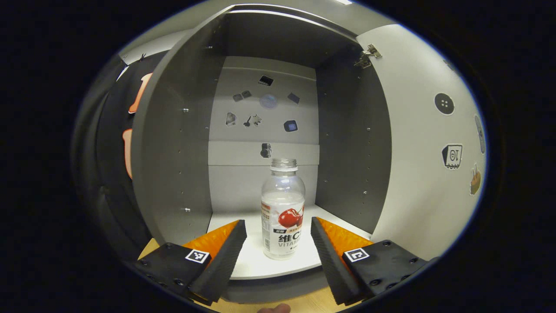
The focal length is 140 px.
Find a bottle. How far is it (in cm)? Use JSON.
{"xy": [282, 208], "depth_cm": 16.9}
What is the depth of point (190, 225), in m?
0.182
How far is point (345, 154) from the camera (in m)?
0.329
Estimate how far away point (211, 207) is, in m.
0.361
